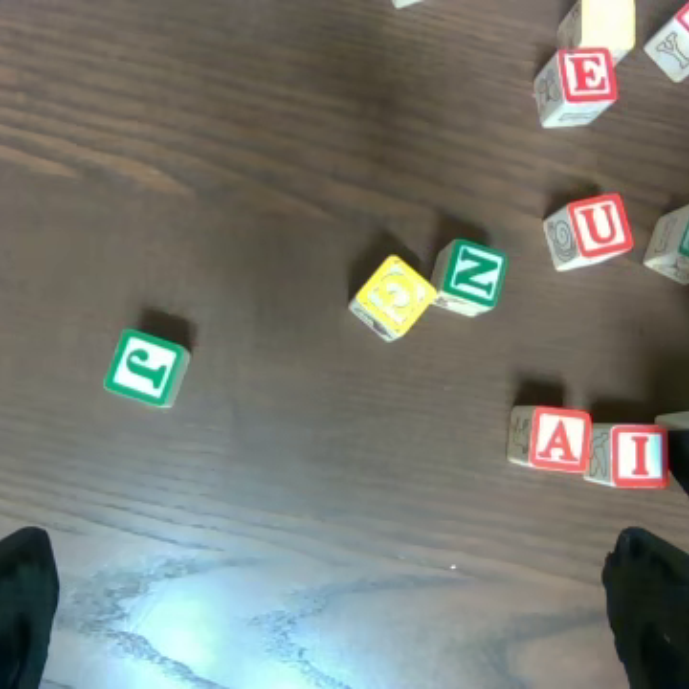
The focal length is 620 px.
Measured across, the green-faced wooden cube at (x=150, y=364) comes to 0.033 m.
